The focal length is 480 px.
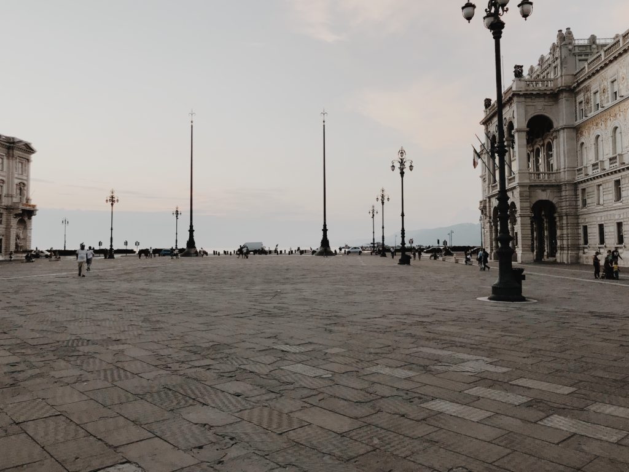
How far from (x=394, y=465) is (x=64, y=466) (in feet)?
7.18

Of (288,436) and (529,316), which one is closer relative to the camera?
(288,436)

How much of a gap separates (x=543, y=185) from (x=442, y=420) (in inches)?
1646

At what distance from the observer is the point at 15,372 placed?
5.58 meters

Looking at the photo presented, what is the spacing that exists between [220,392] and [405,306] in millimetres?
7672

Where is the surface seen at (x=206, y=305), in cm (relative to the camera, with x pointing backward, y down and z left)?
(-1214, 178, 277)

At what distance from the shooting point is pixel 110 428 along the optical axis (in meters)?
3.84

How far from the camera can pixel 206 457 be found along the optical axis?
10.8ft

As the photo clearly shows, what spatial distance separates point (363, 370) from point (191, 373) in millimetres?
2028

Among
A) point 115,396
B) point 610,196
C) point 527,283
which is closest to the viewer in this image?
point 115,396

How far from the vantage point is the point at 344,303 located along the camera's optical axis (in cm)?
1247

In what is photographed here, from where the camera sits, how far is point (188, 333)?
8164 mm

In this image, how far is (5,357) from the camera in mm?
6332

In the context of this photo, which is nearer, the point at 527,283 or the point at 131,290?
the point at 131,290

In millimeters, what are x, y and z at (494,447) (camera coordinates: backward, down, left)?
(-3443, 1532, -1301)

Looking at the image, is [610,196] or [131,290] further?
[610,196]

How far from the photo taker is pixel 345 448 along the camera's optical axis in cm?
346

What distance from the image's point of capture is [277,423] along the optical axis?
155 inches

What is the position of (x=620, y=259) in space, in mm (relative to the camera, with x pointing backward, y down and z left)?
(-34094, 1651, -21909)

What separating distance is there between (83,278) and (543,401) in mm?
22604

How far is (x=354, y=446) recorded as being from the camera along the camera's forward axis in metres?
3.49

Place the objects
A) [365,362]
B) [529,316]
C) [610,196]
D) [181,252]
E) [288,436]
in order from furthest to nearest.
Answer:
1. [181,252]
2. [610,196]
3. [529,316]
4. [365,362]
5. [288,436]

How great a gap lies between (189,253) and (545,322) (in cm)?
5388
